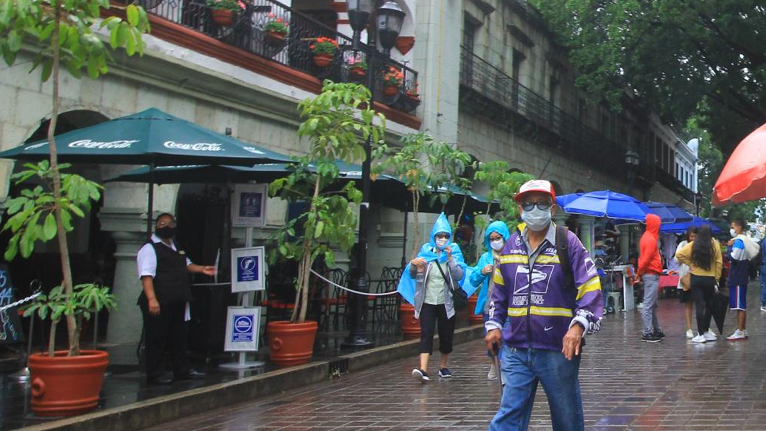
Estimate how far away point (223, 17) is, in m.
13.383
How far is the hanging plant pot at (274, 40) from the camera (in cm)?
1453.1
